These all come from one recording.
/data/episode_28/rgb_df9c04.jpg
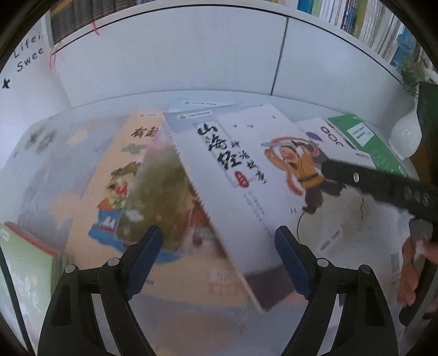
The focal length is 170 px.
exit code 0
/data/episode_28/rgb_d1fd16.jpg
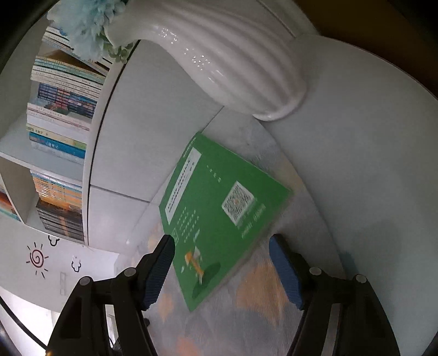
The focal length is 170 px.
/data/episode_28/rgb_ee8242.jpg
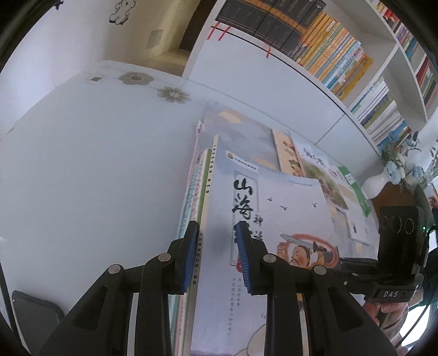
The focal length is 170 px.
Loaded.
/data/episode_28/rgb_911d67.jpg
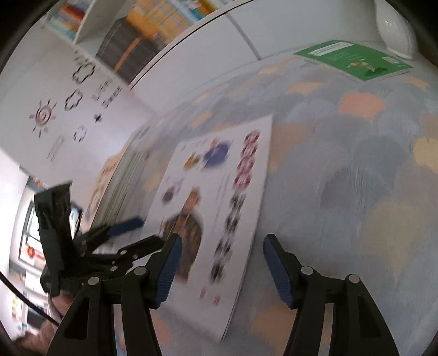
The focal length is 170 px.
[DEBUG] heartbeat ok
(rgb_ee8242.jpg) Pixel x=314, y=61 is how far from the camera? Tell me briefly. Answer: The camera is 34.2 centimeters from pixel x=314, y=61.
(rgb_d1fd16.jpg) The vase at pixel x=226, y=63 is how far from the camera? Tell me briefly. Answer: It's about 10.3 centimeters away.
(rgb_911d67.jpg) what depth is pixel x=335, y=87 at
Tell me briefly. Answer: Its depth is about 16.9 centimeters.
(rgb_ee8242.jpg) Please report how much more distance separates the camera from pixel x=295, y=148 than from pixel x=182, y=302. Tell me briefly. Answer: Looks like 29.4 centimeters.
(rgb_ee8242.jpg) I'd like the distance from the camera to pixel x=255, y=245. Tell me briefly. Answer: Pixel x=255, y=245 sits about 8.9 centimeters away.
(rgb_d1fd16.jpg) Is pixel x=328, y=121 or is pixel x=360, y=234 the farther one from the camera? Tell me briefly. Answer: Pixel x=328, y=121 is further away.
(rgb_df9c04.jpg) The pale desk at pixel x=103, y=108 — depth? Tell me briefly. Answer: 25.6 centimeters, roughly.
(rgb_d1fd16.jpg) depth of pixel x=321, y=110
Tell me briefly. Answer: 12.7 centimeters from the camera.
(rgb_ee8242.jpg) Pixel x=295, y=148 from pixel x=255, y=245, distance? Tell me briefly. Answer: Straight line: 35.9 centimeters.
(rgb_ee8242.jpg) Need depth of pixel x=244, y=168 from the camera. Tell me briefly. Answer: Looks like 17.9 centimeters.
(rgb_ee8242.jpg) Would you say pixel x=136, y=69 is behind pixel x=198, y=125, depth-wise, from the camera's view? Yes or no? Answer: Yes.
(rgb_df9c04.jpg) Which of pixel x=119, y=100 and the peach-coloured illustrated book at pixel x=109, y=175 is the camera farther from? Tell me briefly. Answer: Looks like pixel x=119, y=100.
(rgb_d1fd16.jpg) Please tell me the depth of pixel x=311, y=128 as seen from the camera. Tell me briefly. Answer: It's roughly 13.4 centimeters from the lens.
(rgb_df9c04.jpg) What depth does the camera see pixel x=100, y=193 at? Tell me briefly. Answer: Roughly 14.0 centimeters.
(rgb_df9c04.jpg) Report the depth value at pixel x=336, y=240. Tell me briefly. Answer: About 12.1 centimeters from the camera.
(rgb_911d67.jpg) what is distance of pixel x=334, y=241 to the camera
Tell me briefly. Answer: Depth: 10.3 centimeters.
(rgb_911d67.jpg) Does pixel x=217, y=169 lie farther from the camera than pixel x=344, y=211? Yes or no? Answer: Yes.
